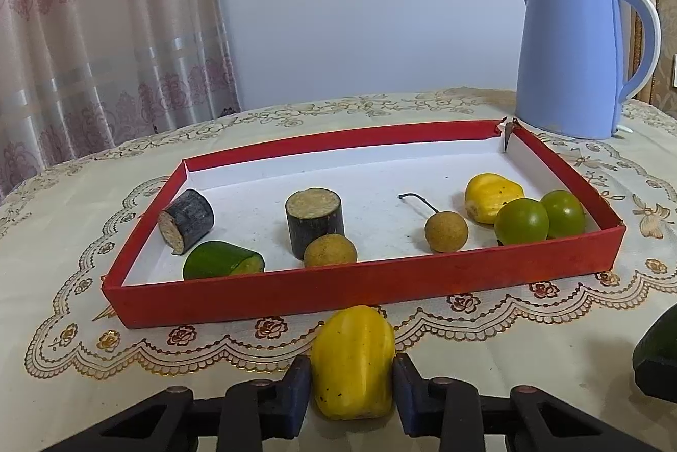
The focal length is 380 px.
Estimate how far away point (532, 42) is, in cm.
39.0
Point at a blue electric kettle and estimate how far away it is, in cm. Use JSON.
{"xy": [571, 88], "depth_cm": 38.2}
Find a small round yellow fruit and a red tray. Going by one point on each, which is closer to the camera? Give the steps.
Small round yellow fruit: pixel (446, 229), depth ≈ 22.3 cm
Red tray: pixel (426, 275), depth ≈ 19.3 cm
Compare the depths: 19.3 < 22.3
Closer to the camera: red tray
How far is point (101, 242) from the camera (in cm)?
29.5
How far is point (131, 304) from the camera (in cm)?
19.1
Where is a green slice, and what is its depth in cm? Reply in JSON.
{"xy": [211, 259], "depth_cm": 19.8}
